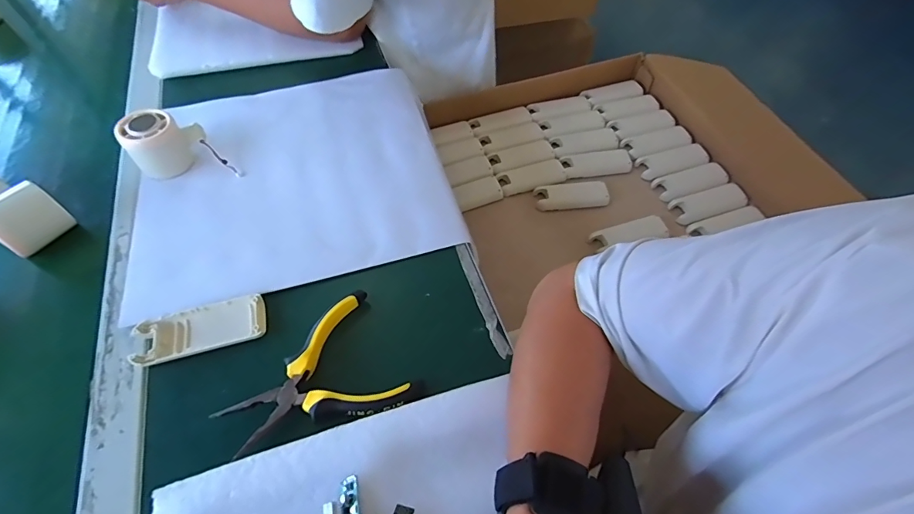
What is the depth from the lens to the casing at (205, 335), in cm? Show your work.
Edge pixels: (127, 358), (267, 322)
Physical span across the view ≈ 12.5 cm
Span in pixels = sqrt((267 - 127)^2 + (358 - 322)^2) = 145 px
Focal length ≈ 430 px
Distance from the camera = focal length * physical span / span in pixels = 430 * 12.5 / 145 = 37.1 cm
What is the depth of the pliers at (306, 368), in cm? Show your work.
Edge pixels: (365, 292), (234, 459)
Physical span across the view ≈ 16.9 cm
Span in pixels = sqrt((365 - 234)^2 + (459 - 292)^2) = 212 px
Distance from the camera = focal length * physical span / span in pixels = 430 * 16.9 / 212 = 34.3 cm
